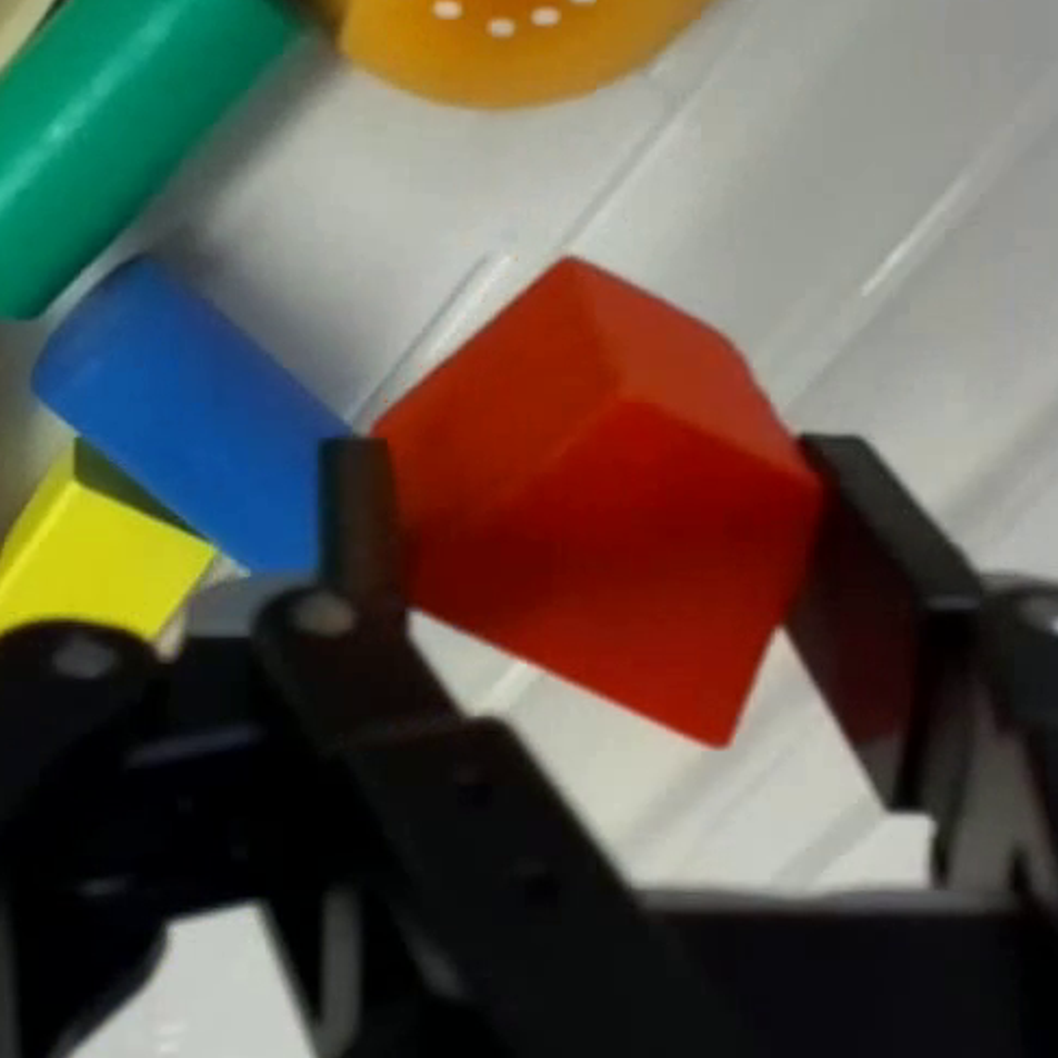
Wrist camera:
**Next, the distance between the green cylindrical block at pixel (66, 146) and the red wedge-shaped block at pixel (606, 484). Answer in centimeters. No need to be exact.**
About 10 centimeters

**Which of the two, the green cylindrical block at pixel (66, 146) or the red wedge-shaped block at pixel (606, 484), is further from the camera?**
The green cylindrical block

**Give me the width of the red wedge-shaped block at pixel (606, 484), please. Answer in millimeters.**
About 44 millimeters

